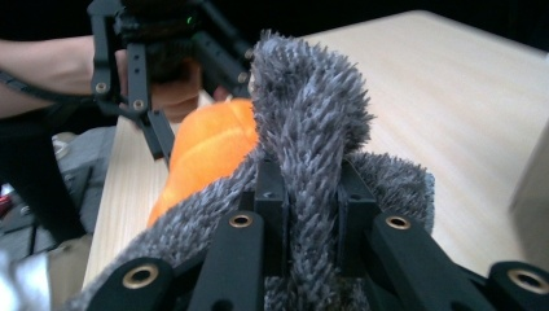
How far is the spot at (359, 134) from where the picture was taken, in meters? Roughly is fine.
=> Roughly 0.10 m.
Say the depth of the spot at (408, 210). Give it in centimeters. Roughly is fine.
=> Roughly 10 cm.
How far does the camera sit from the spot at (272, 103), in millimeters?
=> Roughly 91 mm.
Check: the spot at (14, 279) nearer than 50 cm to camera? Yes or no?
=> Yes.
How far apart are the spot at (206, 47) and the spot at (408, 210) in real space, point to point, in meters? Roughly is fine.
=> Roughly 0.15 m.
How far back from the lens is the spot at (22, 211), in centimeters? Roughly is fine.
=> Roughly 124 cm.
